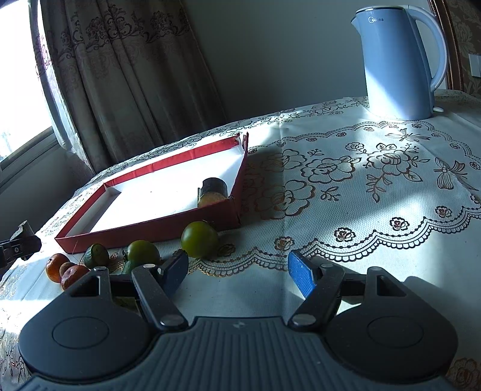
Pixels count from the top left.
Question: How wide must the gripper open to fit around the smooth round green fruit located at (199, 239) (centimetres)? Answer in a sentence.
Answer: The physical width of the smooth round green fruit located at (199, 239) comes out to 3.5cm.

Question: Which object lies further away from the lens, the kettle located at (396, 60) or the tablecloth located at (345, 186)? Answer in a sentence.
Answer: Measured from the camera, the farther of the kettle located at (396, 60) and the tablecloth located at (345, 186) is the kettle.

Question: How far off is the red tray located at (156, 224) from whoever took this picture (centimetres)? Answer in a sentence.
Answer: The red tray located at (156, 224) has a depth from the camera of 22.8cm.

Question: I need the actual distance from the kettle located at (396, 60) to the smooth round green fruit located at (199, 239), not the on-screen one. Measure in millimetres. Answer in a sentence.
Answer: From the kettle located at (396, 60) to the smooth round green fruit located at (199, 239) it is 445mm.

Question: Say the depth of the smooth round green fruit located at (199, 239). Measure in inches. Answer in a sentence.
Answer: From the viewpoint of this photo, the smooth round green fruit located at (199, 239) is 7.6in away.

